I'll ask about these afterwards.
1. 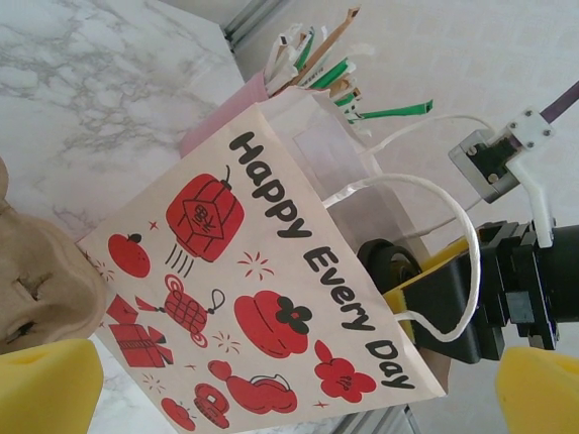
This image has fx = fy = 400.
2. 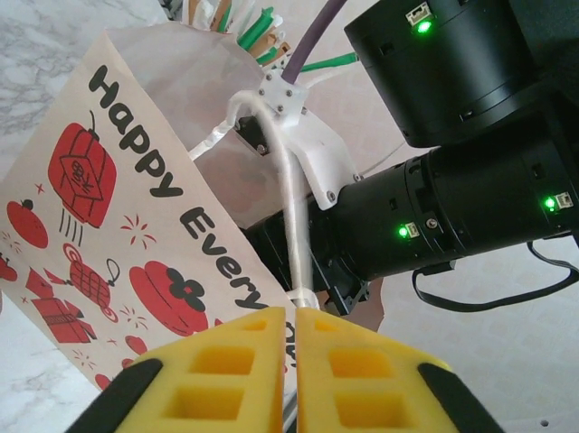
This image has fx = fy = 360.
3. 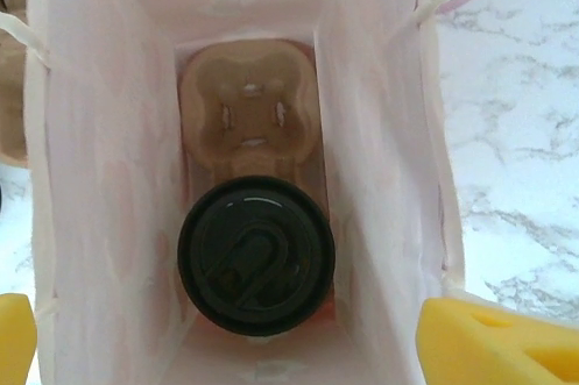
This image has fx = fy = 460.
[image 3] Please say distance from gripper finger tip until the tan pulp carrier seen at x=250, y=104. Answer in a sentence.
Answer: Measured from the fingertips, the tan pulp carrier seen at x=250, y=104 is 0.304m away.
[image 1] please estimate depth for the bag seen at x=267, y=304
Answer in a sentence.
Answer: The picture puts the bag seen at x=267, y=304 at a depth of 0.258m.
